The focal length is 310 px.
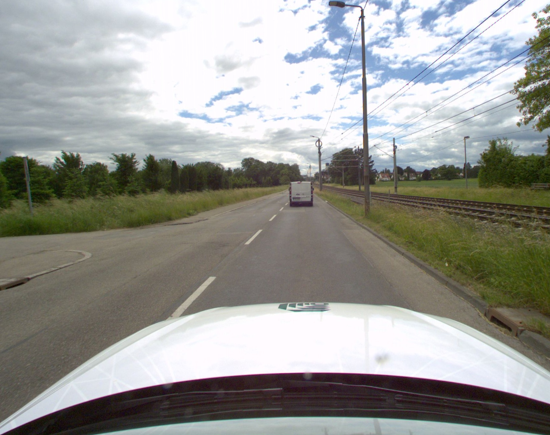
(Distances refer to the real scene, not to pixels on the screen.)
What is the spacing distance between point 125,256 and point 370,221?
8.18 meters

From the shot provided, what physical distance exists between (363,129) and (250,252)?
26.1ft

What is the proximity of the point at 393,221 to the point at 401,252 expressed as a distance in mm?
2862

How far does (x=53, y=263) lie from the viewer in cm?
788

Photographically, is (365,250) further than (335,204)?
No

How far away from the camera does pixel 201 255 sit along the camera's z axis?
7.37m

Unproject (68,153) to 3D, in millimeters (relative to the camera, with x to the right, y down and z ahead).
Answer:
(-16718, -5257, 26232)

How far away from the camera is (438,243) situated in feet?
20.2

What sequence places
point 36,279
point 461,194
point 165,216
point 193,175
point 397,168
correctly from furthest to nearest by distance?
point 397,168
point 193,175
point 461,194
point 165,216
point 36,279

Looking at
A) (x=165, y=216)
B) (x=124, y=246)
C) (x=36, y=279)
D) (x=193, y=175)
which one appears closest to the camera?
(x=36, y=279)

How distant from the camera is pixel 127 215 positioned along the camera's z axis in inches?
592

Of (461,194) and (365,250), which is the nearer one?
(365,250)

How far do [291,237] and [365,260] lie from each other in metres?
3.30

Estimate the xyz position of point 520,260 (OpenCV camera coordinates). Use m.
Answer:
(3.08, 0.53, 3.68)

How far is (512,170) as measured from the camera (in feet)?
96.6

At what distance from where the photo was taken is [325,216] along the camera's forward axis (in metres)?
15.8

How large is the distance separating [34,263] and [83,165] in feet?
72.9

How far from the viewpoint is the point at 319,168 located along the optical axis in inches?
1815

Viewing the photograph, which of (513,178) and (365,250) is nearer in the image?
(365,250)

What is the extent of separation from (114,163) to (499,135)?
3983cm

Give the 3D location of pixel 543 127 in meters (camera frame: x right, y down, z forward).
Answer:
(23.50, -7.69, 24.45)

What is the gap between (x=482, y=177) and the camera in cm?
3384

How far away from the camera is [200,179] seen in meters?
44.2
